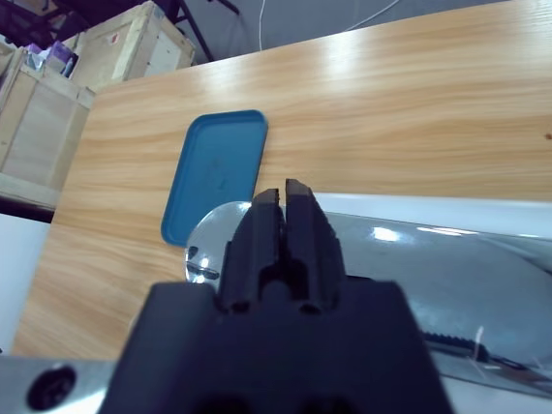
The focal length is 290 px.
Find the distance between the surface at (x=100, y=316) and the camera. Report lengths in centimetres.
51.2 centimeters
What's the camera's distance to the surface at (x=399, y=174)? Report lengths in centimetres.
34.3 centimeters
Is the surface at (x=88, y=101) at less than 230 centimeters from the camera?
yes
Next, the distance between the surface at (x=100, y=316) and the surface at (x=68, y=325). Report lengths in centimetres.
9.9 centimeters
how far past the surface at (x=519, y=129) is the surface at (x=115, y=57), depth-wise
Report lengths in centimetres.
102.2 centimeters
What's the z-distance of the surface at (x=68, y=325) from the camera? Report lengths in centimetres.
54.7 centimeters
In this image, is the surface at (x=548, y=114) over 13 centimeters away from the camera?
yes
